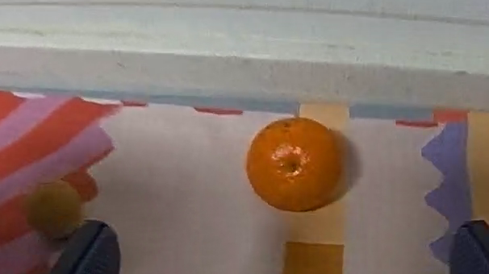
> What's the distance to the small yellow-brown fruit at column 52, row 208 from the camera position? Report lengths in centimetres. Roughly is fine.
Around 20 centimetres
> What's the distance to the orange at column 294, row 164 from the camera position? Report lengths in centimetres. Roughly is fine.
Around 21 centimetres
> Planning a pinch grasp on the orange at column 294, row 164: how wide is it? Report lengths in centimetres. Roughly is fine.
Around 4 centimetres
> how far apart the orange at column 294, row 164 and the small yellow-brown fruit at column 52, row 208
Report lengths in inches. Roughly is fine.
Around 4 inches
